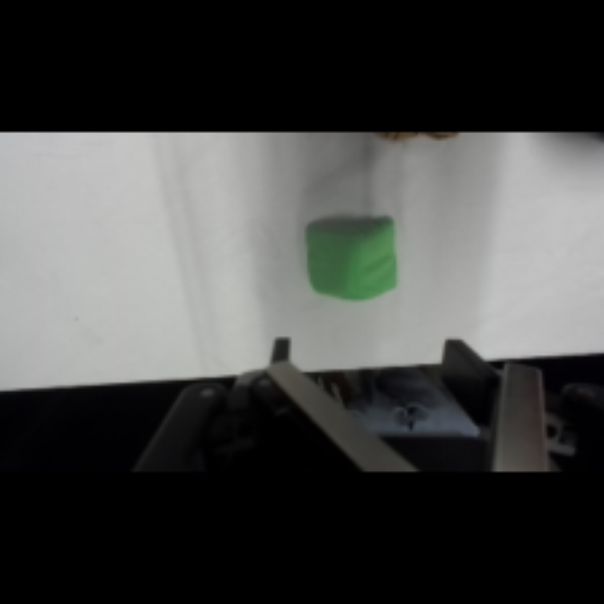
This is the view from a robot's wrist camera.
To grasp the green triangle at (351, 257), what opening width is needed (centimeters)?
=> 10.0
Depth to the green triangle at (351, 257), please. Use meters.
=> 0.338
